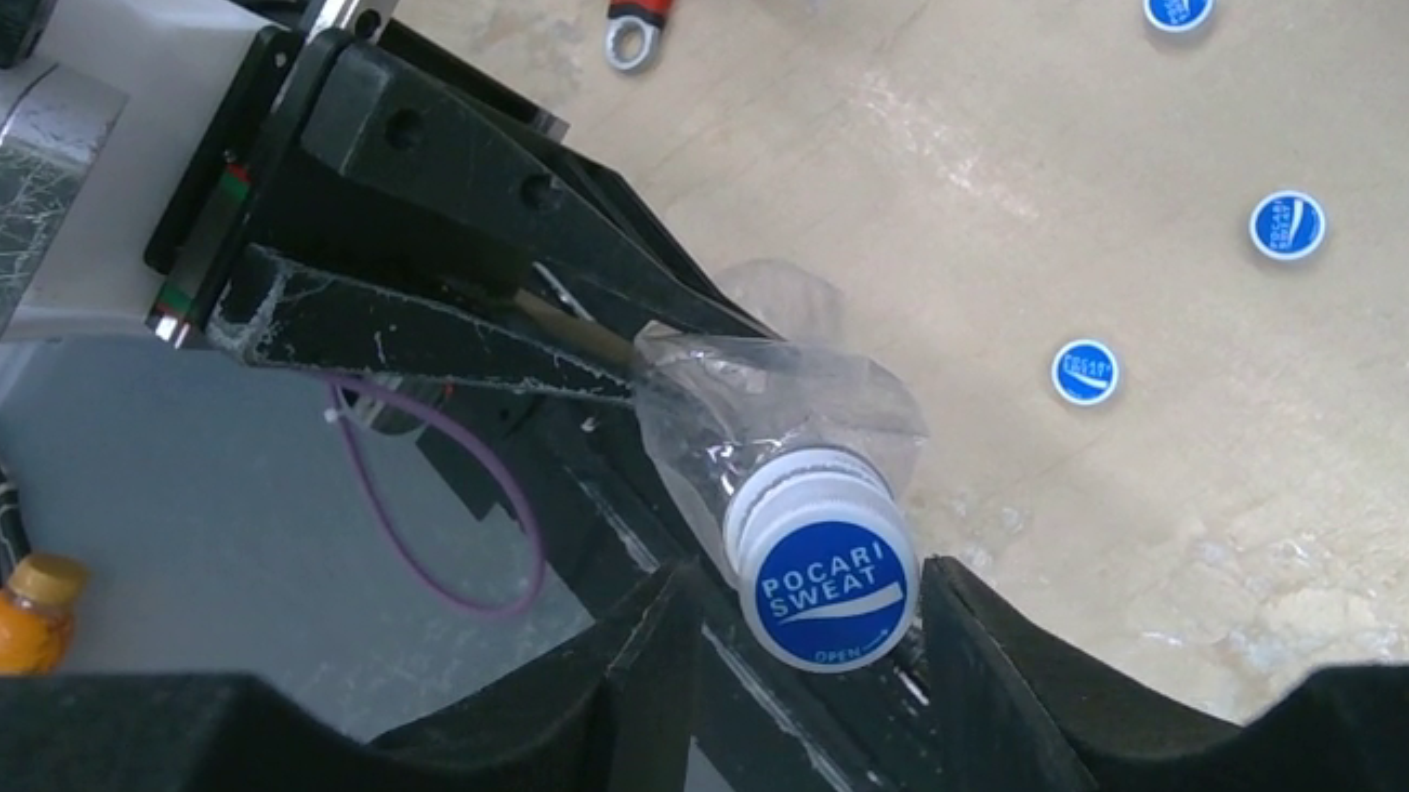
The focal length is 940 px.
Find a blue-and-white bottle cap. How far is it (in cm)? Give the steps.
Location: (1291, 217)
Endpoints: (1252, 226), (1325, 226)
Apparent size = 1325 − 1252 = 73 px
True size ≈ 2.8 cm
Depth = focal length × true size ÷ apparent size = 940 × 2.8 ÷ 73 = 36.1 cm
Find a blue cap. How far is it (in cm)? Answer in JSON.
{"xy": [1087, 371], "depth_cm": 41.9}
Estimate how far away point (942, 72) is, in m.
0.460
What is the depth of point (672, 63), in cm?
51.5
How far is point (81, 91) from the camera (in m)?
0.127
